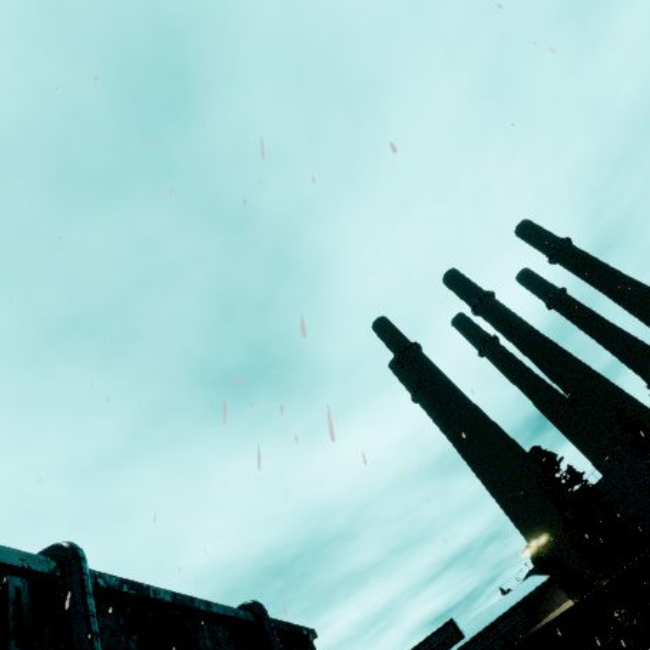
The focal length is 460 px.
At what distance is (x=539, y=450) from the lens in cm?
4882

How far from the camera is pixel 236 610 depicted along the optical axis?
29.5m

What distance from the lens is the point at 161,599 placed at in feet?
76.6

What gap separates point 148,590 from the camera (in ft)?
75.2

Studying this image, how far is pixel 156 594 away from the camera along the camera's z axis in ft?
76.4
